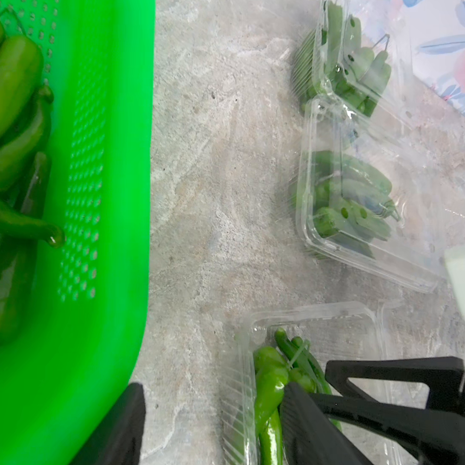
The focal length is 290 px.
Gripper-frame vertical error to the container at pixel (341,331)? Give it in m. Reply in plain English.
Move the gripper 0.121 m down.
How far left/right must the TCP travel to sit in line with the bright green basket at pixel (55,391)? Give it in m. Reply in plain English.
That's 0.054 m left.
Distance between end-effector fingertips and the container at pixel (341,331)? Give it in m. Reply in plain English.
0.227 m from the fingertips.
